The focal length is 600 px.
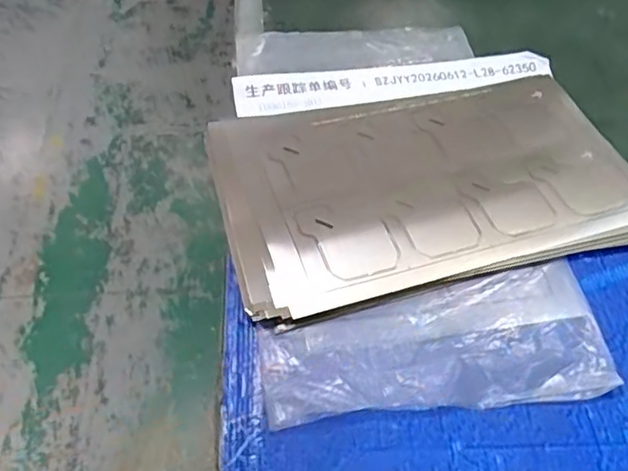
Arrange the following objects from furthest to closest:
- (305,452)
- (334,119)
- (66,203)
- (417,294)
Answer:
(66,203)
(334,119)
(417,294)
(305,452)

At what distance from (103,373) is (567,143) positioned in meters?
0.951

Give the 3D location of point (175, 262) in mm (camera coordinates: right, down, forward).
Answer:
(-306, 60, 1339)

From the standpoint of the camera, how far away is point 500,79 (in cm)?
55.1

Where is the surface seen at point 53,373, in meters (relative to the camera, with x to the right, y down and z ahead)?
(-0.503, 0.267, 1.181)

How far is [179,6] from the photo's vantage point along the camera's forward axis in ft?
6.765

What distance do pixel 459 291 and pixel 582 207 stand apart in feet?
0.427

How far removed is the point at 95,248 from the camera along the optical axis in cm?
141.7

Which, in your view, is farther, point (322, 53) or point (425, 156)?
point (322, 53)

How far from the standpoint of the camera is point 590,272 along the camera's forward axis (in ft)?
1.364

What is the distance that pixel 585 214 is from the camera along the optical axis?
44.4cm

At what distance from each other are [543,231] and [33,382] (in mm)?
1044

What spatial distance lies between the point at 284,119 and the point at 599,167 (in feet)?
0.846

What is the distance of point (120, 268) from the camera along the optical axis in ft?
4.377

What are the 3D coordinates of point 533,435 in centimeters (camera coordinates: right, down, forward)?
(12.9, 11.7, 34.7)

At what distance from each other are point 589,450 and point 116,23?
2.047m

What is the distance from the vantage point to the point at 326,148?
47.0 centimetres

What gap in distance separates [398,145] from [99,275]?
3.411 feet

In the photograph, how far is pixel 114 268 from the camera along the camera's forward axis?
52.38 inches

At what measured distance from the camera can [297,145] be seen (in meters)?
0.471

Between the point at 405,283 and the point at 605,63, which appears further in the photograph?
the point at 605,63

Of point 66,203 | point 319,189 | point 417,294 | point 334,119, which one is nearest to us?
point 417,294
